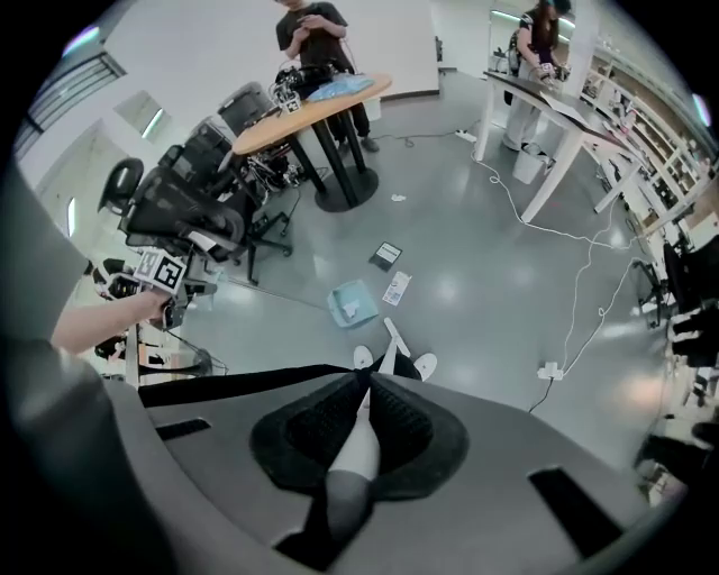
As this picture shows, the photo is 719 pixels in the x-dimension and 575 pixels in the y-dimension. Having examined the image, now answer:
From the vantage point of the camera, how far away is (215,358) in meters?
1.215

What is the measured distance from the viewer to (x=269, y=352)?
1.098 metres

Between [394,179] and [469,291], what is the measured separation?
3.551 ft

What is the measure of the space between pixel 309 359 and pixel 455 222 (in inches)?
52.50

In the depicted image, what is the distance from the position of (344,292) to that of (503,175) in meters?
1.679

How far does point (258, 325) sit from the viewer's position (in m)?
1.184

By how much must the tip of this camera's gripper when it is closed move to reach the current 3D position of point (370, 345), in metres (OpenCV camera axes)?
(0.046, 0.266, 0.849)

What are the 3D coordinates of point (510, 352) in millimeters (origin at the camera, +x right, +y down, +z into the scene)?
(833, 351, 755)

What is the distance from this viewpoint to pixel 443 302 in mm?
926

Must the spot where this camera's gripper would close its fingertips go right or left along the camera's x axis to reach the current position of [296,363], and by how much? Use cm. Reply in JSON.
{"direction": "left", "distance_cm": 43.6}

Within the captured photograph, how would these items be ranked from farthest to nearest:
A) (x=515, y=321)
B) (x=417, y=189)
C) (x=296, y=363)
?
(x=417, y=189)
(x=296, y=363)
(x=515, y=321)

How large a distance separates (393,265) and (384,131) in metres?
1.782

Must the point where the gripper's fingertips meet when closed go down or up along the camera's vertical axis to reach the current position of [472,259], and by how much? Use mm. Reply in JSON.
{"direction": "up", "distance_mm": 241}

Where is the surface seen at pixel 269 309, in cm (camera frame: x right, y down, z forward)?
(-72.1, 14.8, 120.0)

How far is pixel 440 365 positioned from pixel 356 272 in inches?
29.67

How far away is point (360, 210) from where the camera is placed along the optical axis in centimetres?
125.9

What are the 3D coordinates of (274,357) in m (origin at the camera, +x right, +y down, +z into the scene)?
(-0.625, 0.476, 1.074)

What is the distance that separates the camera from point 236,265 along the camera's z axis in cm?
145.1

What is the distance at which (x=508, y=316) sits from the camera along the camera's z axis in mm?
810

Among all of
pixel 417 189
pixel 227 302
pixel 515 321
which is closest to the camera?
pixel 515 321

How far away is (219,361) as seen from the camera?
1.195 meters

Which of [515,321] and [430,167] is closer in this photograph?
[515,321]

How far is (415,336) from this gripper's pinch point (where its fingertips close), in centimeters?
88.3

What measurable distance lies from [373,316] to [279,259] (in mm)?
917

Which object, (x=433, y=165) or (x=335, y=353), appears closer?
(x=335, y=353)

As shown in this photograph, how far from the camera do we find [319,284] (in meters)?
1.148
